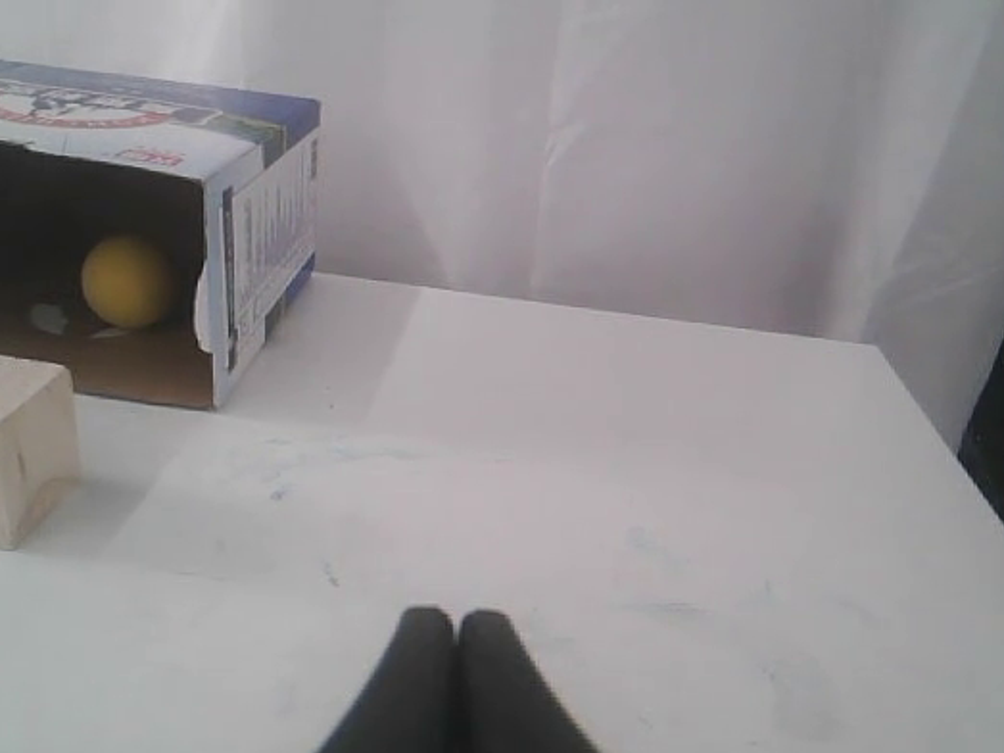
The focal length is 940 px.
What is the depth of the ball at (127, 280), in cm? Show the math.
True size ≈ 5.7 cm
Edge pixels: (127, 237), (127, 327)
Size in the image = 327 − 237 = 90 px
Depth = focal length × true size ÷ size in the image = 940 × 5.7 ÷ 90 = 59.5 cm
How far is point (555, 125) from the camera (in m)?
0.710
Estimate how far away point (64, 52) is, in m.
0.718
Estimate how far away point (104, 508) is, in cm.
44.8
